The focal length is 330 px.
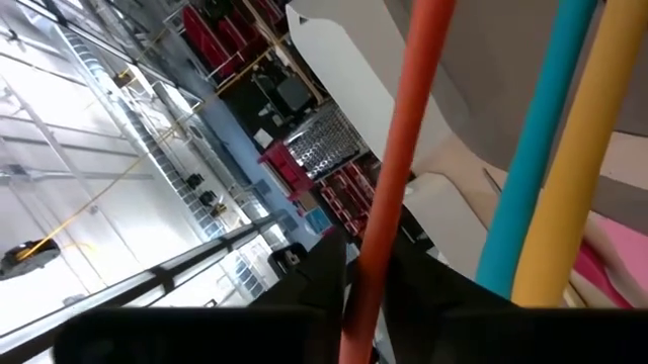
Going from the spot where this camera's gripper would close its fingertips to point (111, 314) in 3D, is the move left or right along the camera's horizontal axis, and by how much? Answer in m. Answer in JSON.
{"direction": "left", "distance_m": 0.034}

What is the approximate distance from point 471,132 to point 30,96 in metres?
4.580

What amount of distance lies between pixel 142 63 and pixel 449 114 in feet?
17.945

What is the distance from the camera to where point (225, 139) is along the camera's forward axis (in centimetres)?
511.3

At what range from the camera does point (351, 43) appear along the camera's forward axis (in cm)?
40.9

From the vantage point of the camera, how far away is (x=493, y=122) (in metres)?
0.297

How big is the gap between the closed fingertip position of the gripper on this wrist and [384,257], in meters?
0.026

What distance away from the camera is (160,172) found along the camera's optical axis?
4310 mm

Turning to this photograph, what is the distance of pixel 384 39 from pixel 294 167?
394mm

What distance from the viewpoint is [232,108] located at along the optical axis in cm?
510.6

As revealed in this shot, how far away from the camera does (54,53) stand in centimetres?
406.8

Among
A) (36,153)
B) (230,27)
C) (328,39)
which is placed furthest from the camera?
(230,27)

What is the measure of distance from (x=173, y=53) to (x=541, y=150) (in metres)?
5.666

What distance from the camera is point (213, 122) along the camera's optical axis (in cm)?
509.0

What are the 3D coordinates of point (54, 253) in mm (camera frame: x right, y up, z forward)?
(-2095, -529, 2517)

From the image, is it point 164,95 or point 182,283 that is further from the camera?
point 164,95

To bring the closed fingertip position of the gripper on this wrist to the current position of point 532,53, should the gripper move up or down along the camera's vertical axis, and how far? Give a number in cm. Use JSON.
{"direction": "up", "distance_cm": 9.9}

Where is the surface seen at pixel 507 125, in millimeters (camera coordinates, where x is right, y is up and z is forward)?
(157, 51, 280)

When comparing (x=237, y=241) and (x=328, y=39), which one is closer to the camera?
(x=328, y=39)

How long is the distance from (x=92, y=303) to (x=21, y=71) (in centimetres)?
332.5

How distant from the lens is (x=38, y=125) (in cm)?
329.5

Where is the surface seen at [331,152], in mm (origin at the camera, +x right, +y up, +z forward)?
(13, 66, 662)

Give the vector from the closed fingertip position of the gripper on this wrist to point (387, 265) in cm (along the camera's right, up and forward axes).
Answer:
(0.5, -0.2, -2.4)

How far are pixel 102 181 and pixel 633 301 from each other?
4.180m

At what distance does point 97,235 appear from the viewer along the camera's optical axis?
2961mm

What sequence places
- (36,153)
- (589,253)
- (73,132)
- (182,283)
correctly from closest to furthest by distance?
(589,253) < (182,283) < (36,153) < (73,132)

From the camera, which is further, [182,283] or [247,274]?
[247,274]
